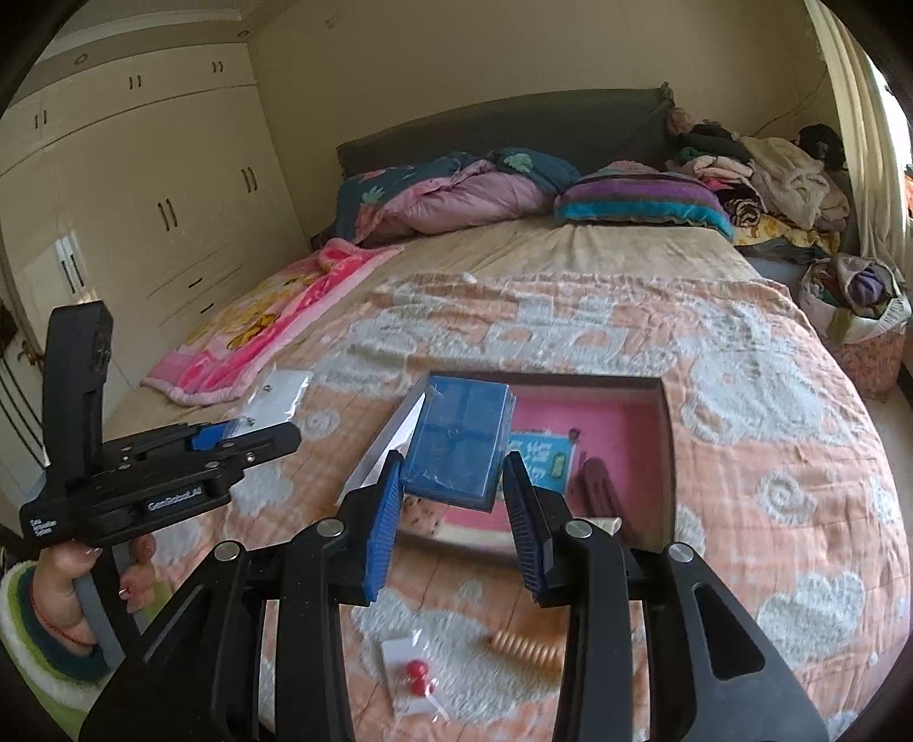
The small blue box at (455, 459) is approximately 30 millimetres in width.
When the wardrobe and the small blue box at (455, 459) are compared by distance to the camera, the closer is the small blue box.
